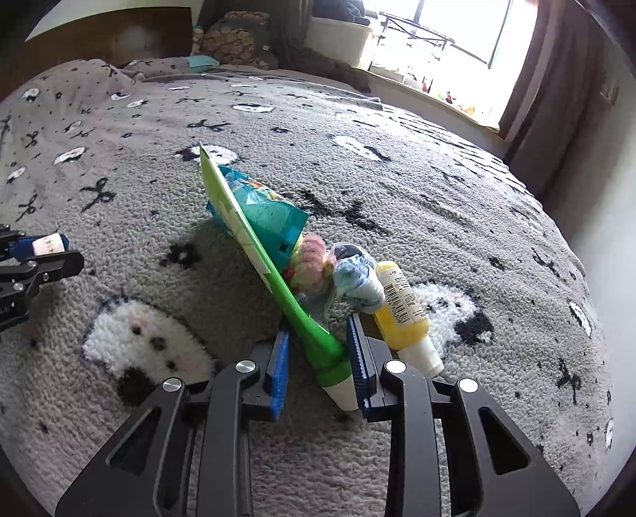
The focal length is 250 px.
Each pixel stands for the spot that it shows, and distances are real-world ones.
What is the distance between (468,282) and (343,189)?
6.40 inches

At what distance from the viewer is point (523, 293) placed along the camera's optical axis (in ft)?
0.683

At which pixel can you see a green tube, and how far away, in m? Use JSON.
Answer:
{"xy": [278, 278], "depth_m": 0.115}

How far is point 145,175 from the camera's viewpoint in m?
0.221

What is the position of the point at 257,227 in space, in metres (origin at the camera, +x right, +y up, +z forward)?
(-0.035, 0.020, 0.139)

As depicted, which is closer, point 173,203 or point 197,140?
point 173,203

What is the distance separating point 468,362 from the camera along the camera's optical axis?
14.5 cm

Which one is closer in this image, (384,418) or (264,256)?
(384,418)

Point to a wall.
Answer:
(608, 219)

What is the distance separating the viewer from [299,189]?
244 millimetres

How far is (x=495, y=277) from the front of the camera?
0.710 feet

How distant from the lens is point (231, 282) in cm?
15.6

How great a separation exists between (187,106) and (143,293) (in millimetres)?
492

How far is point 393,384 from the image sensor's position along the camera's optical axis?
70 mm

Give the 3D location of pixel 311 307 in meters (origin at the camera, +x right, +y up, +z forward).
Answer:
(-0.003, -0.027, 0.140)

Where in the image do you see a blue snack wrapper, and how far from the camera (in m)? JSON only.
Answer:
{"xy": [266, 214], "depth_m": 0.141}

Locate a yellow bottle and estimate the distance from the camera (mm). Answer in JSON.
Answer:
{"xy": [402, 313], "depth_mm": 136}

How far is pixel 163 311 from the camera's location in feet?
0.422

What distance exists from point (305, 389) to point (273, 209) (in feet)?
0.343

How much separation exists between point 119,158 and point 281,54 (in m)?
1.367

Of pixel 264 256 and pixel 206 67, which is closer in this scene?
pixel 264 256
